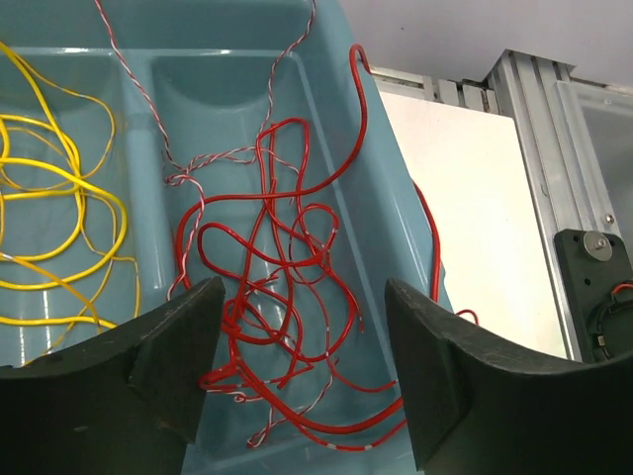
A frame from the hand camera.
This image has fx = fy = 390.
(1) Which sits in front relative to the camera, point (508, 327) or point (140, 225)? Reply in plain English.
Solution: Looking at point (508, 327) and point (140, 225), the camera sits closer to point (140, 225).
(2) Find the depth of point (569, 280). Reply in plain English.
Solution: In camera coordinates, point (569, 280) has a depth of 326 millimeters.
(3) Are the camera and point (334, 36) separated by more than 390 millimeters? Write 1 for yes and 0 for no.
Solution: 0
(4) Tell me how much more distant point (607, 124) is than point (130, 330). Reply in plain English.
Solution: Along the optical axis, point (607, 124) is offset behind point (130, 330) by 337 millimeters.
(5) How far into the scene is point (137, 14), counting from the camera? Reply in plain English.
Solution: Measured from the camera, point (137, 14) is 227 millimeters away.
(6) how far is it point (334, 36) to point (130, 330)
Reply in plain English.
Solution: A string stretched from point (334, 36) to point (130, 330) would measure 219 millimeters.
